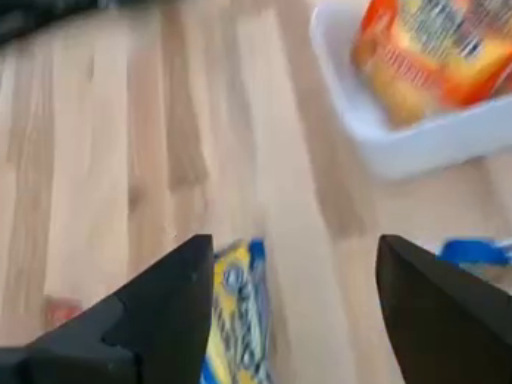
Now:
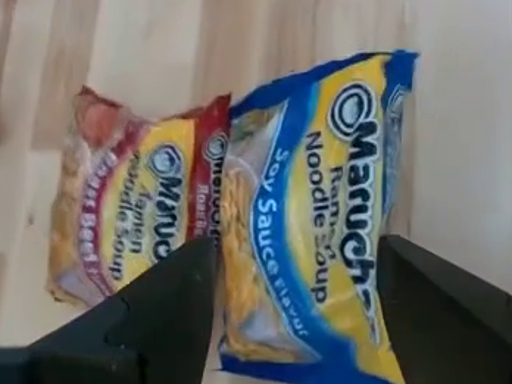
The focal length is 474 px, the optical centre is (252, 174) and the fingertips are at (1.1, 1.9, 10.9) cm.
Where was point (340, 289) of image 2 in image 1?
out of view
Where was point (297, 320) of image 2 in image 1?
out of view
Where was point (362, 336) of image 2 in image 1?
out of view
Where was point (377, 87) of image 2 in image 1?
[245, 262]
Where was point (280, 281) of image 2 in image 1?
out of view
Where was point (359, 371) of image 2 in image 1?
out of view
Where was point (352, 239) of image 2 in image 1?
[246, 353]
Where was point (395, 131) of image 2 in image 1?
[261, 285]
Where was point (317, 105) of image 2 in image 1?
[213, 279]
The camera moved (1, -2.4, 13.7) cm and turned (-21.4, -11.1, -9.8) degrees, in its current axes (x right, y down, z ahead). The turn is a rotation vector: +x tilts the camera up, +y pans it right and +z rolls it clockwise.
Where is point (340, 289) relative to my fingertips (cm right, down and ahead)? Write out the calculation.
Match in image 1: out of view, so can't triangulate
Depth by eye ≈ 17.7 cm
Right of the camera = (x - centre x) * depth / focal length = (340 - 252) * 17.7 / 474 = 3.3 cm
Down from the camera = (y - centre y) * depth / focal length = (289 - 174) * 17.7 / 474 = 4.3 cm
From the fingertips = (right, down, depth) - fingertips = (3.3, 4.3, 17.7) - (1.1, 1.9, 10.9) = (2.2, 2.4, 6.8) cm
Between the fingers? no
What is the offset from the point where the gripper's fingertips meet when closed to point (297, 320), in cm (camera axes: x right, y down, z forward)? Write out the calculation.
Match in image 1: out of view, so can't triangulate
Depth by eye ≈ 19.2 cm
Right of the camera = (x - centre x) * depth / focal length = (297 - 252) * 19.2 / 474 = 1.8 cm
Down from the camera = (y - centre y) * depth / focal length = (320 - 174) * 19.2 / 474 = 5.9 cm
From the fingertips = (right, down, depth) - fingertips = (1.8, 5.9, 19.2) - (1.1, 1.9, 10.9) = (0.7, 4.0, 8.3) cm
Between the fingers? no
